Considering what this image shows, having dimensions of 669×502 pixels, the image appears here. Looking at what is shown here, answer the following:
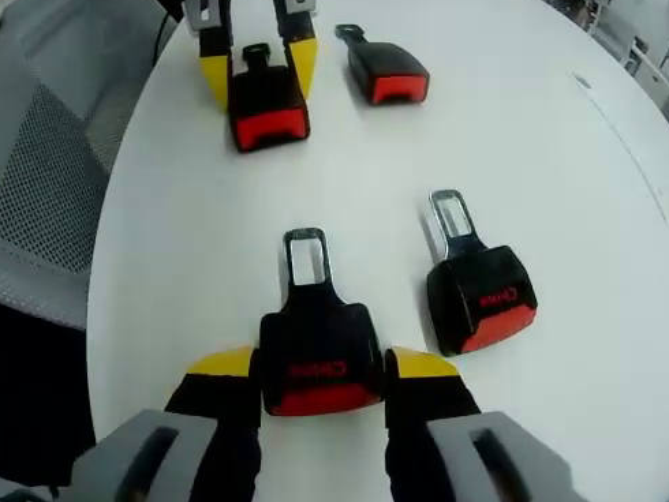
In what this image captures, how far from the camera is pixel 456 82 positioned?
0.24 meters

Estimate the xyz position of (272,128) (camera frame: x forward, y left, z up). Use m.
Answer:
(0.169, 0.039, 0.077)

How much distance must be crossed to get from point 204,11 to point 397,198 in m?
0.19

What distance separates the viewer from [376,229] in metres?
0.17

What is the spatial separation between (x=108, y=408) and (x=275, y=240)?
0.479 feet

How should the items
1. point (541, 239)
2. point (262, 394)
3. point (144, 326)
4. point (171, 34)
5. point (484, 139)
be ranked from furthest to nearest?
point (171, 34), point (484, 139), point (541, 239), point (144, 326), point (262, 394)

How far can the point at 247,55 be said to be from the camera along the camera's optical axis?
0.21 m

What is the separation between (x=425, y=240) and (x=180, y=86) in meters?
0.26

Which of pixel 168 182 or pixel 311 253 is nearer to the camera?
pixel 311 253

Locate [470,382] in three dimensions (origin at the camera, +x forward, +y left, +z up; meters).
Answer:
(0.132, -0.074, -0.071)

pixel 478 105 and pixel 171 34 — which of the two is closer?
pixel 478 105

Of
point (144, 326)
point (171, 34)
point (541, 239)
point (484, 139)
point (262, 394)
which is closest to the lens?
point (262, 394)

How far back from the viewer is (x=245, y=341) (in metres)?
0.14

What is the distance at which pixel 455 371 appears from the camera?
0.291ft

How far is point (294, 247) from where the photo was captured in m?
0.15

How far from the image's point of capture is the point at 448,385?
0.271ft

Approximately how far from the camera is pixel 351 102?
0.698 ft

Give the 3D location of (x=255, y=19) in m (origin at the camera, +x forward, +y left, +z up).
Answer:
(0.281, 0.098, 0.304)

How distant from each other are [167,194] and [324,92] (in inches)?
5.94

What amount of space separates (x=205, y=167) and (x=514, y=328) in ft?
0.70

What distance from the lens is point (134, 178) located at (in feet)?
0.57

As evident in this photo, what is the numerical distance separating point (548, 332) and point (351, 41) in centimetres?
30.5

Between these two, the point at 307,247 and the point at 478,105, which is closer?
the point at 307,247
